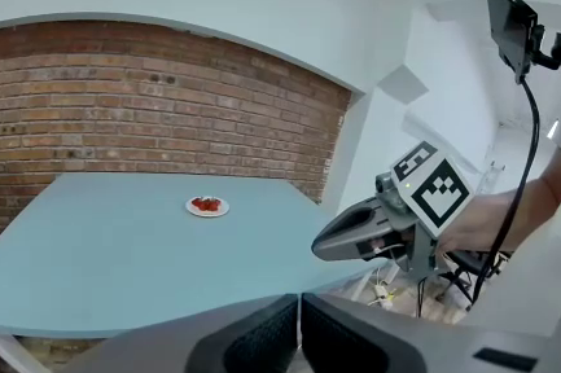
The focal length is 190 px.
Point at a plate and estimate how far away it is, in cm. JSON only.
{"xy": [191, 207], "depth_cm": 60.7}
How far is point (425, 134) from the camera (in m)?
1.708
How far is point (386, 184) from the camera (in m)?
0.222
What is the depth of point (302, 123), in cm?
107.7
